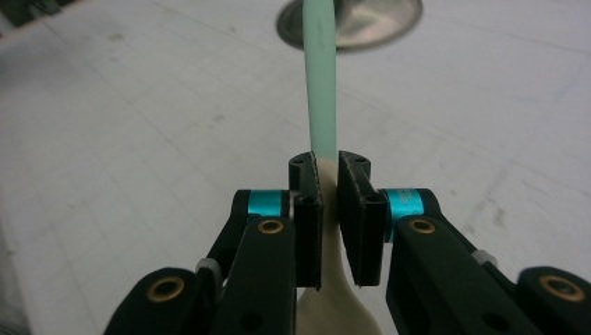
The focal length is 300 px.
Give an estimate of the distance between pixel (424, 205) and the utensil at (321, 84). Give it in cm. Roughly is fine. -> Around 6 centimetres.
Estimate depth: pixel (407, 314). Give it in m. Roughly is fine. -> Around 0.07 metres.
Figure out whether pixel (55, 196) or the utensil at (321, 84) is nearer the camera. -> The utensil at (321, 84).
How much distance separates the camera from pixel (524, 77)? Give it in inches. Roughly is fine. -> Around 9 inches.
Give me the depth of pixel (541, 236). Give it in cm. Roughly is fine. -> Around 15 centimetres.
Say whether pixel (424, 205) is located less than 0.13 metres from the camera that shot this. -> Yes.
